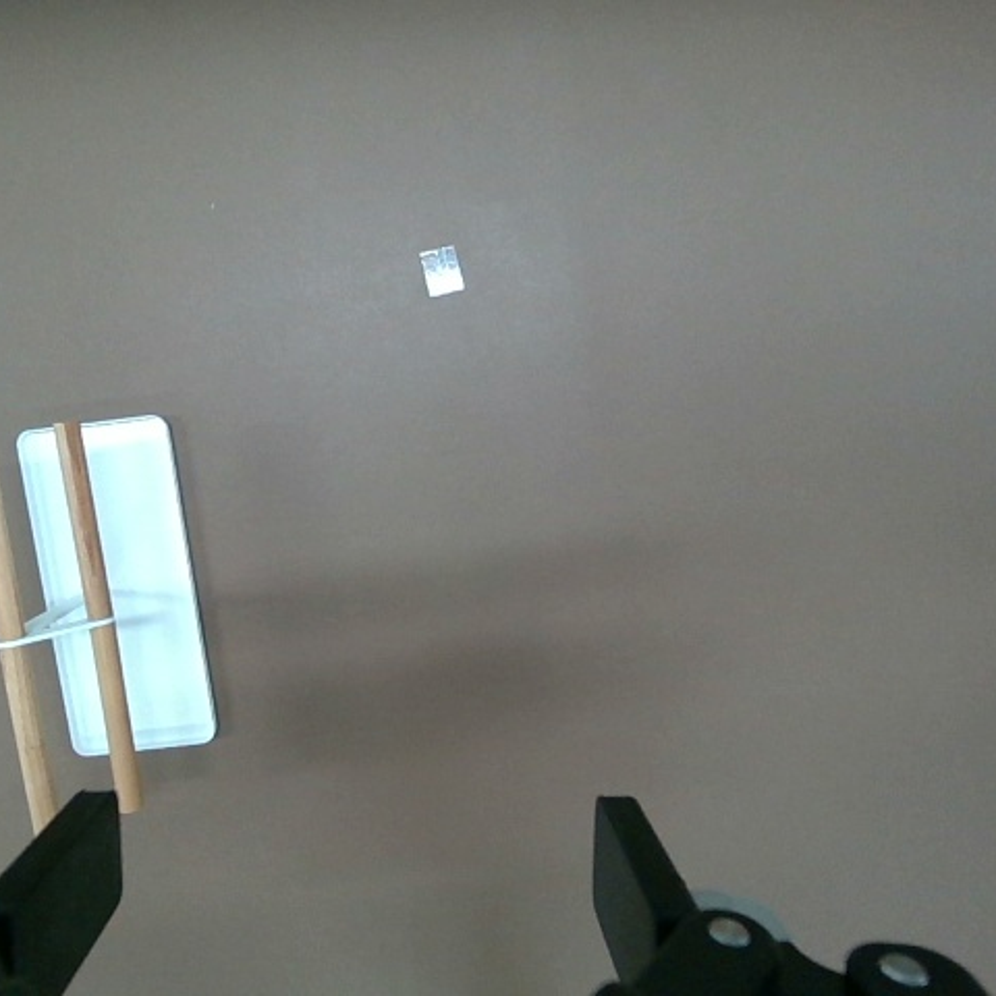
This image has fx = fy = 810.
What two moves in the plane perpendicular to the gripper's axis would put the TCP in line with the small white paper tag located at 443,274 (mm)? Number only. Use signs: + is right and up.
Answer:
[31, 185]
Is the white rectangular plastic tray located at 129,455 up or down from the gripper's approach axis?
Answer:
up
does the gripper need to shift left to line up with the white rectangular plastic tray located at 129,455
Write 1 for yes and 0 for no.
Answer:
1
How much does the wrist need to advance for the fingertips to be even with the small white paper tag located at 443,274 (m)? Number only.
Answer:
0.399
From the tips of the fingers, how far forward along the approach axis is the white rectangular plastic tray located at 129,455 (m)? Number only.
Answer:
0.401
